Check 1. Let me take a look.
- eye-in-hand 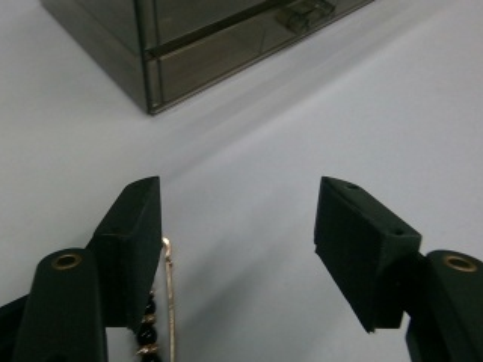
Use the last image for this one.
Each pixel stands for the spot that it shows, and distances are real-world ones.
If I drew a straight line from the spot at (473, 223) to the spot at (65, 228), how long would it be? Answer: 19.1 centimetres
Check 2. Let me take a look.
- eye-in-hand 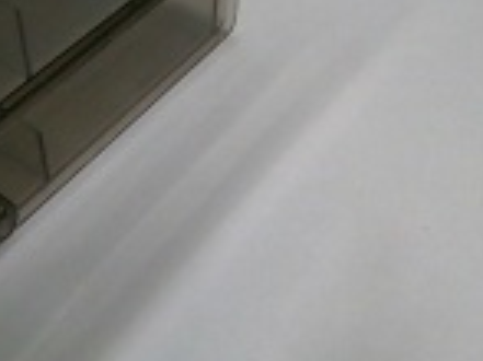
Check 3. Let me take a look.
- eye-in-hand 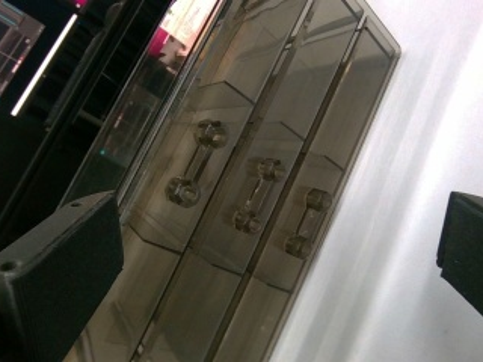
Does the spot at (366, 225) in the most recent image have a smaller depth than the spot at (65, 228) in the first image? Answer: nope
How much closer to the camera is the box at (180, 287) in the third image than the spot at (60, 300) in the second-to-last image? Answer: 2.4 centimetres
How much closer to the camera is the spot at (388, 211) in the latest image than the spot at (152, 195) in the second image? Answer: 2.7 centimetres
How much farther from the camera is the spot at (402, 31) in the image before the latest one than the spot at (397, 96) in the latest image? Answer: 5.4 centimetres
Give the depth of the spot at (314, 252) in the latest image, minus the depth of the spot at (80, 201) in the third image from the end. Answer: 3.5 centimetres
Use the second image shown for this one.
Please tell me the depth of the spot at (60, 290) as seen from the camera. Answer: 16.4 centimetres
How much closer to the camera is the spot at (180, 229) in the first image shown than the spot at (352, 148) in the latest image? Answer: 3.7 centimetres
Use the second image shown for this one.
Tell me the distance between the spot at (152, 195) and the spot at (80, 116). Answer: 2.8 centimetres
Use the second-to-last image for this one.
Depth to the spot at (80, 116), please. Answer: 17.3 centimetres
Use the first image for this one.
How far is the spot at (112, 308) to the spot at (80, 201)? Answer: 8.8 centimetres
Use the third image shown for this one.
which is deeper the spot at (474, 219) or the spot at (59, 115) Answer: the spot at (59, 115)
